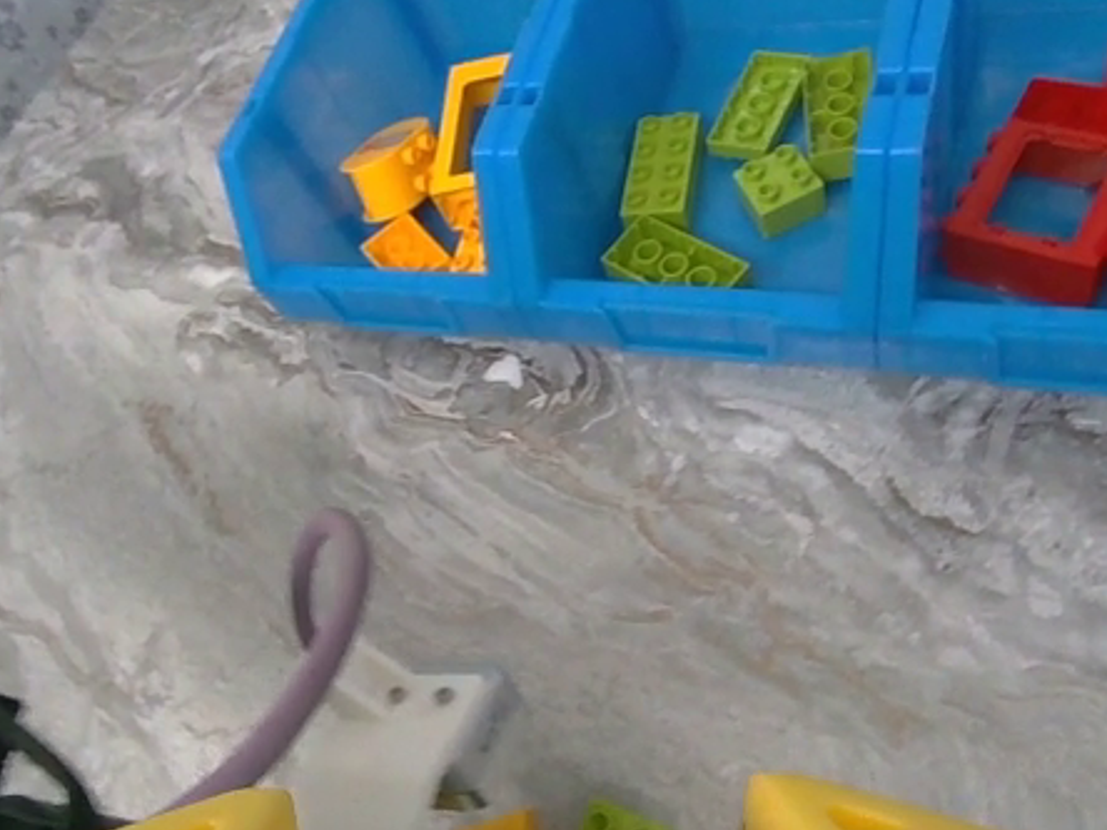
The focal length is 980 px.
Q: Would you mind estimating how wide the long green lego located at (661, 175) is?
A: About 33 mm
